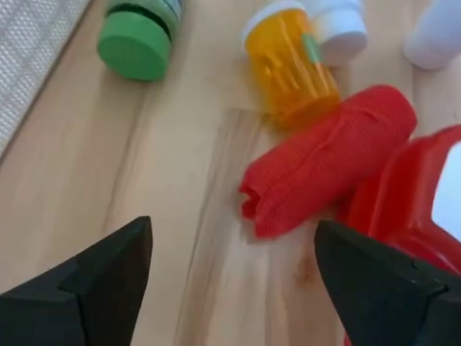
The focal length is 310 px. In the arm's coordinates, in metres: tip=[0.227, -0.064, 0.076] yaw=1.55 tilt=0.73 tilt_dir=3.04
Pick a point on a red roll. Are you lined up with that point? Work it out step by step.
Red roll: pixel (327, 159)
Going straight down, the gripper lands at: (213, 259)
Gap right in the picture ≈ 0.059 m
Gap up in the picture ≈ 0.047 m
Picture right, in the arm's axes = (cos(yaw), sin(yaw)) = (cos(1.55), sin(1.55)) = (0.021, 1.000)
Picture up, in the arm's axes = (-sin(yaw), cos(yaw)) = (-1.000, 0.021)
Move = gap right × picture right + gap up × picture up = 0.059 × (0.021, 1.000) + 0.047 × (-1.000, 0.021) = (-0.046, 0.060) m
New position = tip + move = (0.227, -0.064) + (-0.046, 0.060) = (0.181, -0.004) m
Length of the move = √((-0.046)² + 0.060²) = 0.076 m
Lined up (within 0.02 m)? 0.076 ≥ 0.02, so no
